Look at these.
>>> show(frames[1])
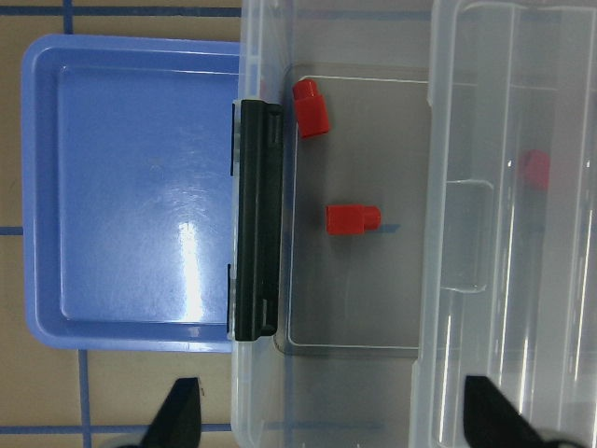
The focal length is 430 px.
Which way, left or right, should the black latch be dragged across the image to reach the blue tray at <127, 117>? left
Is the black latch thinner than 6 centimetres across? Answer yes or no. yes
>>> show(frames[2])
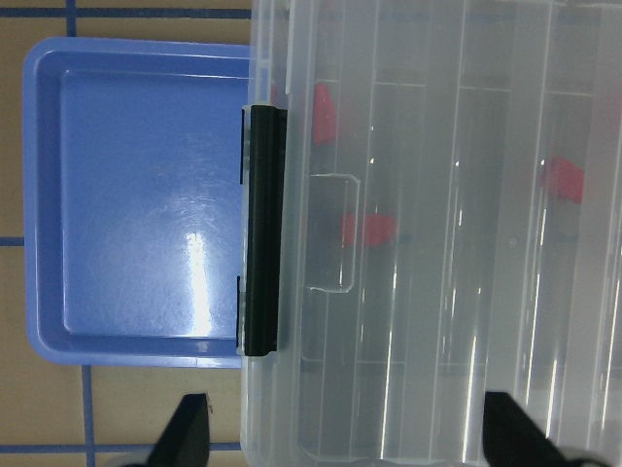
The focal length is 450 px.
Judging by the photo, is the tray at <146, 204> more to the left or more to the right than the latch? left
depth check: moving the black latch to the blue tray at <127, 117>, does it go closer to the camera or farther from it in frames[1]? farther
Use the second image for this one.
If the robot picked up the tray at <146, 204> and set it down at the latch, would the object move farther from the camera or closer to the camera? closer
